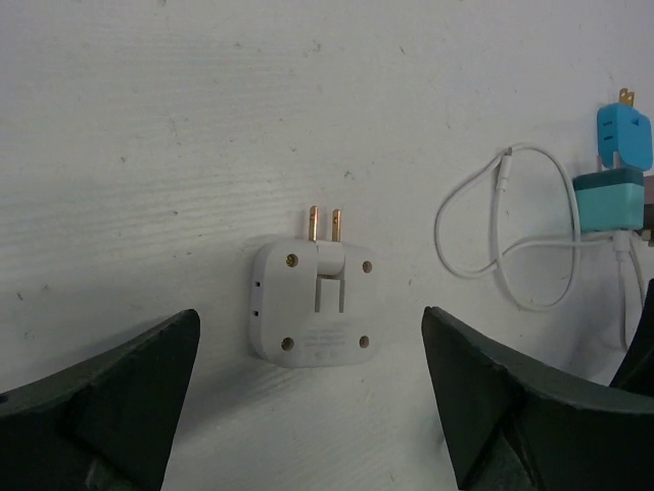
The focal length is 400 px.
Estimate the distance between the camera and the spot at pixel column 595, row 115.
=> 34.9cm
The spot at pixel column 274, row 91 or the spot at pixel column 48, row 308, farther from camera?
=> the spot at pixel column 274, row 91
the spot at pixel column 191, row 294 vs the spot at pixel column 371, row 140, which is further away
=> the spot at pixel column 371, row 140
